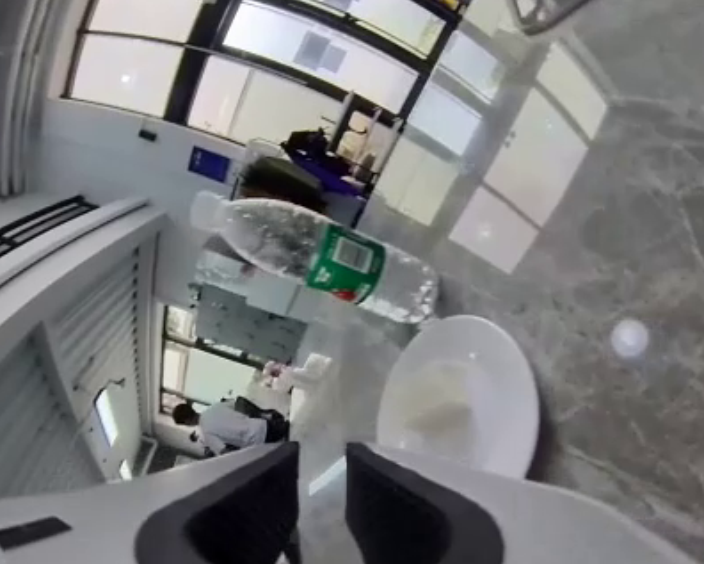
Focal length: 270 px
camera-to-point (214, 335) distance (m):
3.31
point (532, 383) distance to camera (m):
0.13
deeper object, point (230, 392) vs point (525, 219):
point (230, 392)
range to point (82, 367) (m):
2.16
